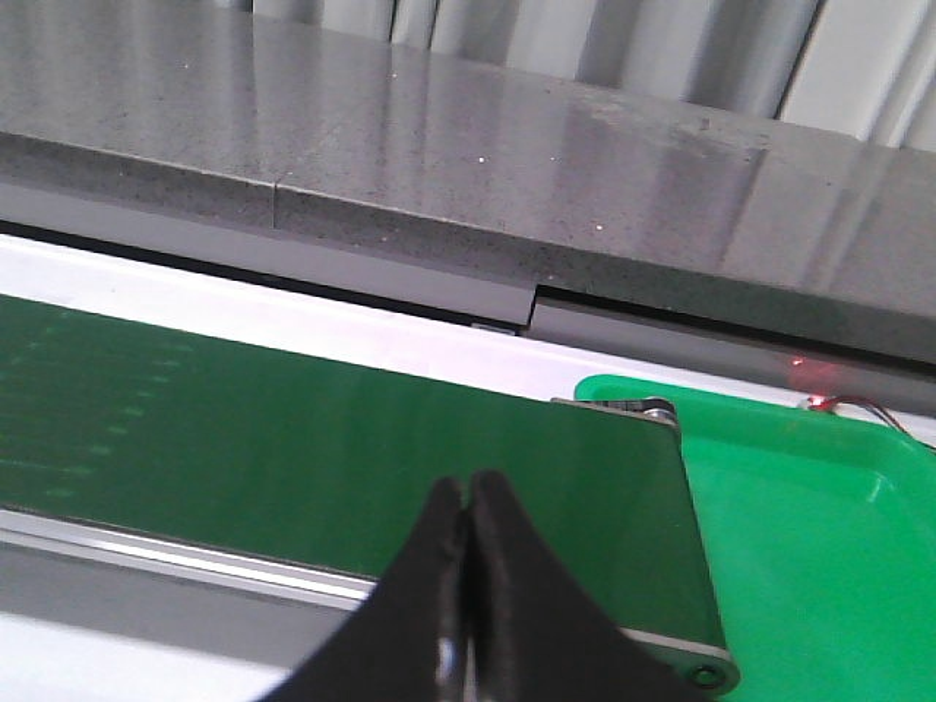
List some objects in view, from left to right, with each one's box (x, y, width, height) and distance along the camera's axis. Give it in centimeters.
dark green board: [0, 297, 724, 349], 35.1 cm
green plastic tray: [576, 376, 360, 326], 46.5 cm
red and black wire: [806, 395, 130, 57], 58.1 cm

